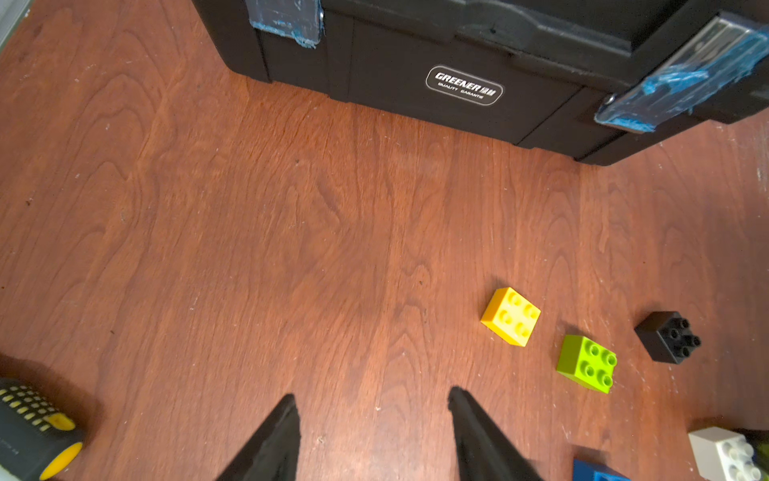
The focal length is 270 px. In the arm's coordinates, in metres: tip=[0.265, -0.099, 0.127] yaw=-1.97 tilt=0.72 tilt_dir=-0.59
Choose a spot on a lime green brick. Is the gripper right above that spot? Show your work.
Lime green brick: pixel (588, 361)
Going straight down, the gripper lands at: (354, 350)
Error right in the image ≈ 0.187 m
Error up in the image ≈ -0.009 m
Image right, in the arm's axes = (cos(yaw), sin(yaw)) = (cos(-1.97), sin(-1.97)) = (-0.389, -0.921)
Image up, in the arm's axes = (-sin(yaw), cos(yaw)) = (0.921, -0.389)
Move = error right × image right + error up × image up = 0.187 × (-0.389, -0.921) + (-0.009) × (0.921, -0.389) = (-0.081, -0.169) m
Goal = tip + move = (0.265, -0.099) + (-0.081, -0.169) = (0.184, -0.268) m
Length of the move = √((-0.081)² + (-0.169)²) = 0.187 m
Lined up (within 0.02 m)? 0.187 ≥ 0.02, so no
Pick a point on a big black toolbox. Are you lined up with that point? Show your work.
Big black toolbox: pixel (500, 69)
Going straight down, the gripper lands at: (354, 350)
Error right in the image ≈ 0.089 m
Error up in the image ≈ 0.178 m
Image right, in the arm's axes = (cos(yaw), sin(yaw)) = (cos(-1.97), sin(-1.97)) = (-0.389, -0.921)
Image up, in the arm's axes = (-sin(yaw), cos(yaw)) = (0.921, -0.389)
Move = error right × image right + error up × image up = 0.089 × (-0.389, -0.921) + 0.178 × (0.921, -0.389) = (0.129, -0.151) m
Goal = tip + move = (0.265, -0.099) + (0.129, -0.151) = (0.394, -0.250) m
Length of the move = √(0.129² + (-0.151)²) = 0.199 m
Lined up (within 0.02 m)? 0.199 ≥ 0.02, so no
